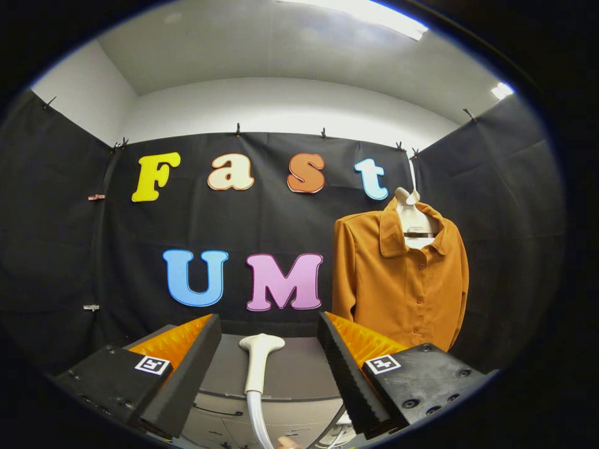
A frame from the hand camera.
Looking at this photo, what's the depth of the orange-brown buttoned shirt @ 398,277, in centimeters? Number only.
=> 43.4
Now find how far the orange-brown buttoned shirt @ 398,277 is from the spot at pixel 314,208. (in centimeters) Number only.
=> 67.9
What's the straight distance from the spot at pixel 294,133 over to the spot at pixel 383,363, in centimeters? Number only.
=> 131.0
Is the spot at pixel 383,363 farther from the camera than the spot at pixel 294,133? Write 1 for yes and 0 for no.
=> 0
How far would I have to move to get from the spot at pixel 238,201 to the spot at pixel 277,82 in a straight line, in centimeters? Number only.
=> 124.9
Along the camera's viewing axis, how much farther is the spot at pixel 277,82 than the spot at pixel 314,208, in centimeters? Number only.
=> 21.6
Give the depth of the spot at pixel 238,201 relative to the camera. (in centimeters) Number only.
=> 98.4
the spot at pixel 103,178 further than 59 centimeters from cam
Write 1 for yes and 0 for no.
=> 1
